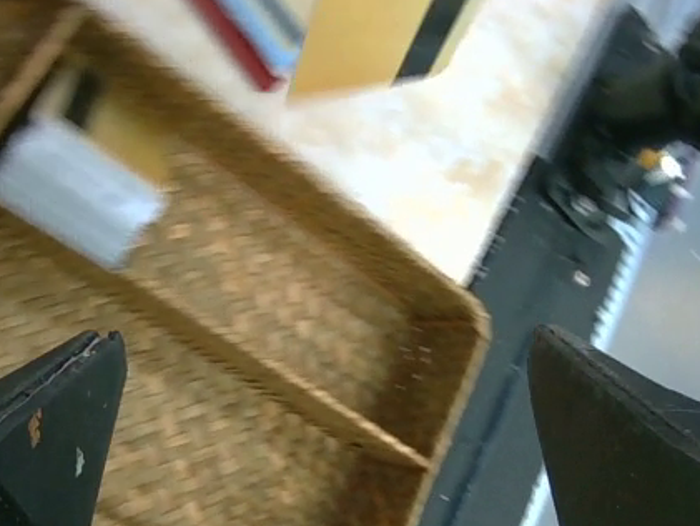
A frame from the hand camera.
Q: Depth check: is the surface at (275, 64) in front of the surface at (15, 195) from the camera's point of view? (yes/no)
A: No.
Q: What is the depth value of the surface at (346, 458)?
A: 396 mm.
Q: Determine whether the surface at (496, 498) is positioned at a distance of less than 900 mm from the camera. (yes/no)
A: Yes.
